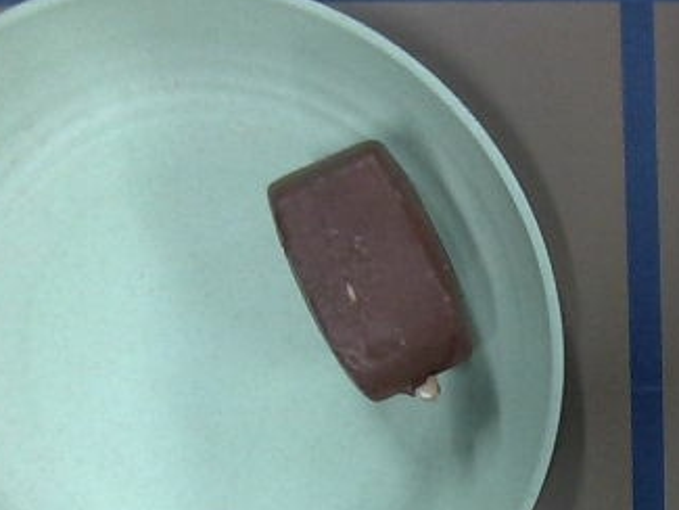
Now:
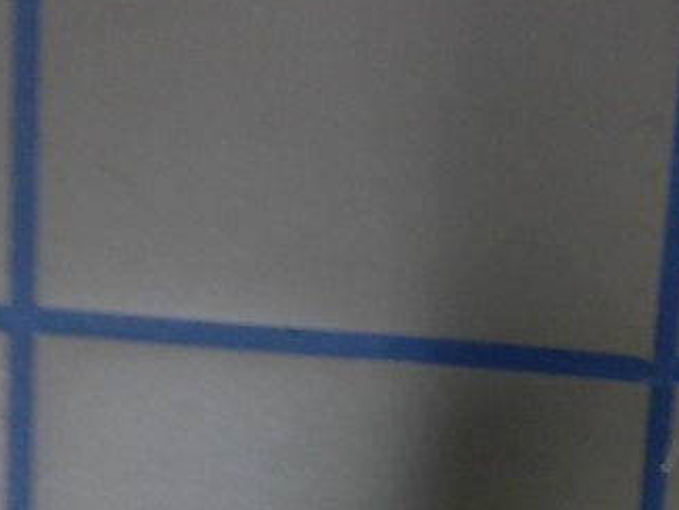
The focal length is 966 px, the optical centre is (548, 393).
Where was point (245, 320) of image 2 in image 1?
out of view
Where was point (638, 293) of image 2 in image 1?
out of view
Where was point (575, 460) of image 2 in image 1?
out of view
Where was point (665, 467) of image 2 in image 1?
out of view
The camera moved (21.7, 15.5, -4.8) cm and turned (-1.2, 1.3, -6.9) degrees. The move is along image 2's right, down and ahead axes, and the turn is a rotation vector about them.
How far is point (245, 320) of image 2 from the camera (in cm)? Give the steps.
Match in image 1: out of view, so can't triangulate
Depth ~ 36.3 cm
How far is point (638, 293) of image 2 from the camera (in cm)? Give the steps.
Match in image 1: out of view, so can't triangulate
Depth ~ 37.2 cm
